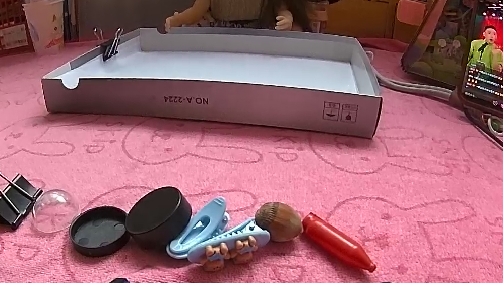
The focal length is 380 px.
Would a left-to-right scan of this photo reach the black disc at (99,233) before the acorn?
yes
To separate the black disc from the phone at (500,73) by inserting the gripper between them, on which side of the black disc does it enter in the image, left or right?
right
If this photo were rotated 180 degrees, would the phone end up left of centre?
yes
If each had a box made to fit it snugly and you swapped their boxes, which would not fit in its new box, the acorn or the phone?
the phone
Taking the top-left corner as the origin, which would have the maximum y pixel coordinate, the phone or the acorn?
the acorn
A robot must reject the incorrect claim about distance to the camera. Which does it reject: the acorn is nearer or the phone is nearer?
the phone is nearer
